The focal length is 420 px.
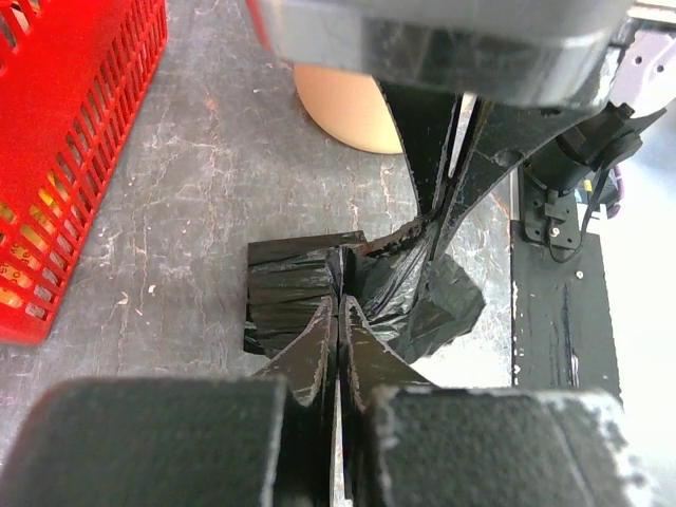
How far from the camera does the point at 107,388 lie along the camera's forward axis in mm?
34

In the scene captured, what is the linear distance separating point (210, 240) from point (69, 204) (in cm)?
12.1

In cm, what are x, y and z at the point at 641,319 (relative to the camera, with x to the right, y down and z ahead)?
(32.8, 7.2, 45.1)

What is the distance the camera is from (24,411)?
0.320 m

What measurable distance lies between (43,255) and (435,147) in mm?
307

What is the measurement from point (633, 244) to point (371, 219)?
32.3cm

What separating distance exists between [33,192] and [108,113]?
0.410ft

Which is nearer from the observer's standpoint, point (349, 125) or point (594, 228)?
point (349, 125)

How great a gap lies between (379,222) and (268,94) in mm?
210

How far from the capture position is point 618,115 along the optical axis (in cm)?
37.7

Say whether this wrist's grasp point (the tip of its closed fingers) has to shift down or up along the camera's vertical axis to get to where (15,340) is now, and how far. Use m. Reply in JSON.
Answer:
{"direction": "down", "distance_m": 0.045}

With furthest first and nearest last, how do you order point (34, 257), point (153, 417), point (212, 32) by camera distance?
point (212, 32) → point (34, 257) → point (153, 417)

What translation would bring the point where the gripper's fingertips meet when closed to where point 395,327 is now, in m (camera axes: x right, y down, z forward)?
(0.022, 0.009, 0.013)

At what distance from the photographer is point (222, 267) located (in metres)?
0.397

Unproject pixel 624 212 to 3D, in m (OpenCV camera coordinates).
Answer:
(0.351, -0.052, 0.513)

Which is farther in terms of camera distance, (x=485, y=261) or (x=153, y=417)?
(x=485, y=261)

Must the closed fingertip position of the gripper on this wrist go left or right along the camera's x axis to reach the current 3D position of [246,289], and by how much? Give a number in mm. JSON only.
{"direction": "left", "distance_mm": 90}

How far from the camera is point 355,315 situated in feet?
0.408

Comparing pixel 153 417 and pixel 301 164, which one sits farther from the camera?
pixel 301 164

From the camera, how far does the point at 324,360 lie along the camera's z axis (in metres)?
0.089

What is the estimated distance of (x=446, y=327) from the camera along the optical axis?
0.660ft

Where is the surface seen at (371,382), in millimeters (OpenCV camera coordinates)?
(5, 24, 76)

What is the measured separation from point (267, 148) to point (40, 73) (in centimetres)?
23.2

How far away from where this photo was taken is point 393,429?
0.032 metres

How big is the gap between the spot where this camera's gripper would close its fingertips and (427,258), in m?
0.051

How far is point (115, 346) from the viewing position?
351 mm

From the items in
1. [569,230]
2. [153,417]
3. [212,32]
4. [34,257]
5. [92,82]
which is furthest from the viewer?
[212,32]
